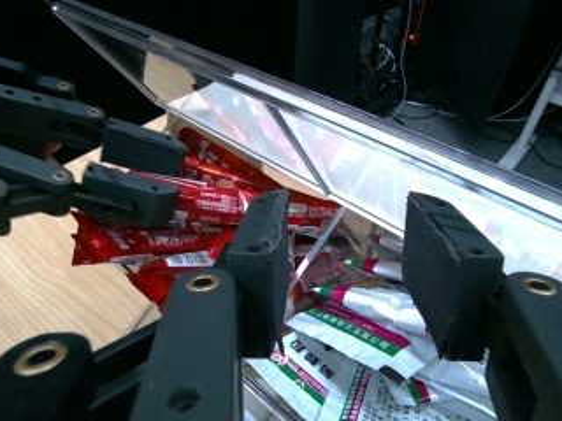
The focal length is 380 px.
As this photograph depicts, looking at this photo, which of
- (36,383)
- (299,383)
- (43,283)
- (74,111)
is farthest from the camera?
(43,283)

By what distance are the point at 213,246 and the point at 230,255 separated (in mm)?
136

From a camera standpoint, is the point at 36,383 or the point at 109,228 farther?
the point at 109,228

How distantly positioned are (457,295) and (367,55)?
183.5cm

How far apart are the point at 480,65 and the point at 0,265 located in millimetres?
1588

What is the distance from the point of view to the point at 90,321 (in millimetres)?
424

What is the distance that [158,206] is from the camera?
0.595ft

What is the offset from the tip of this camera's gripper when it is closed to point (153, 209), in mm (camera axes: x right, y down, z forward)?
(-77, -7, 71)

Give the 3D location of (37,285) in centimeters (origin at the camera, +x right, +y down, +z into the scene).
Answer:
(-27.8, 8.6, 46.3)

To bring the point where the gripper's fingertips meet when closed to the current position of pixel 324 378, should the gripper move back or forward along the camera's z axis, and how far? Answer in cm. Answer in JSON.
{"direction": "forward", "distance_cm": 6.1}

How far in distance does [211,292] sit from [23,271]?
19.95 inches

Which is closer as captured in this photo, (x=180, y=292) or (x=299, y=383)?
(x=180, y=292)

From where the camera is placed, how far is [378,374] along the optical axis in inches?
6.94

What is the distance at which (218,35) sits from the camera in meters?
1.244

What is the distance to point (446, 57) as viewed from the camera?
1633 mm

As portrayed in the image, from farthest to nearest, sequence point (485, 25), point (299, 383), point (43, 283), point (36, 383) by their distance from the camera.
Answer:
point (485, 25) → point (43, 283) → point (299, 383) → point (36, 383)

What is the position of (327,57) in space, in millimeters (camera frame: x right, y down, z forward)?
(165, -541, 1331)

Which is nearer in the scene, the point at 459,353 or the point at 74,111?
the point at 459,353

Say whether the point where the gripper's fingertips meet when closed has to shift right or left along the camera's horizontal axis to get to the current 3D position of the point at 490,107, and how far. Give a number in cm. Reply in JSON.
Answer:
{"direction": "right", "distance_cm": 79.8}

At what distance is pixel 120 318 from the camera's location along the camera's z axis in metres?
0.425

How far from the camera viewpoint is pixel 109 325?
0.420 meters

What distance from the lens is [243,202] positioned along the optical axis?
0.711ft

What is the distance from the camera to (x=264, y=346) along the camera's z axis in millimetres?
78

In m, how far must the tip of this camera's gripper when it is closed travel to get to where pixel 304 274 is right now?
0.090

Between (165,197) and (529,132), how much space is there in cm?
177.2

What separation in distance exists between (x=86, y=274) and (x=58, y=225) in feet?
0.342

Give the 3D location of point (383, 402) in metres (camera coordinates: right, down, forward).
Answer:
(0.045, 0.084, 0.162)
